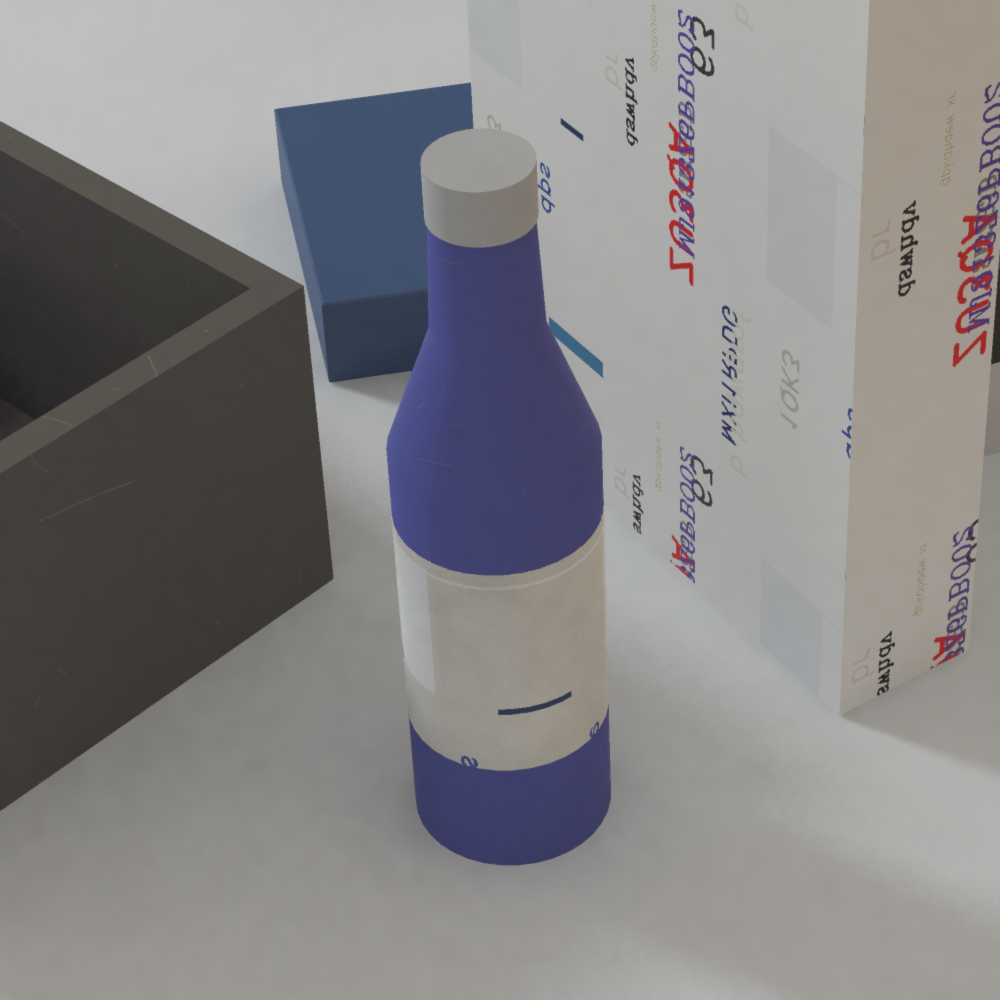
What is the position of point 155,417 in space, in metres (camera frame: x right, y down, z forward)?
(-0.103, -0.025, 0.902)

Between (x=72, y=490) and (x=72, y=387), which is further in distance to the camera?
(x=72, y=387)

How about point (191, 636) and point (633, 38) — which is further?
point (191, 636)

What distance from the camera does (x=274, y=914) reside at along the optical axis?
2.913ft

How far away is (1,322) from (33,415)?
3.8cm

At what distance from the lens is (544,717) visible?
86.3 centimetres

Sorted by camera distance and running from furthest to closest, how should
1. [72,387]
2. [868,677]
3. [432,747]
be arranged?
[72,387], [868,677], [432,747]

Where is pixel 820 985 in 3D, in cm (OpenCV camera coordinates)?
(9.1, 13.9, 85.8)

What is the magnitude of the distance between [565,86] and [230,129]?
1.025 ft

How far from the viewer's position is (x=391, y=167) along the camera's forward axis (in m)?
1.130

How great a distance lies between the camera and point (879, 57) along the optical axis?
0.793 meters

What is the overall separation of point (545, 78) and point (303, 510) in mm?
160

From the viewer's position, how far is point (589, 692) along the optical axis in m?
0.871

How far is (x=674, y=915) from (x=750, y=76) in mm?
244

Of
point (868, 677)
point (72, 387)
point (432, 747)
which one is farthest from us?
point (72, 387)

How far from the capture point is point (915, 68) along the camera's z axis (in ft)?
2.634

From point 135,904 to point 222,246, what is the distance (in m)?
0.208

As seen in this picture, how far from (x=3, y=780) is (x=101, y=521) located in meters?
0.087

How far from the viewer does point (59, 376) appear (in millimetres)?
1044

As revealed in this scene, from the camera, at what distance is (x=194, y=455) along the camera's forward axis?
92.3cm

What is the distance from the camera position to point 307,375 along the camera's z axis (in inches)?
37.29

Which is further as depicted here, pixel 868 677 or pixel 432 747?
pixel 868 677

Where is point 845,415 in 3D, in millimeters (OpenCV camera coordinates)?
(100, -24, 869)
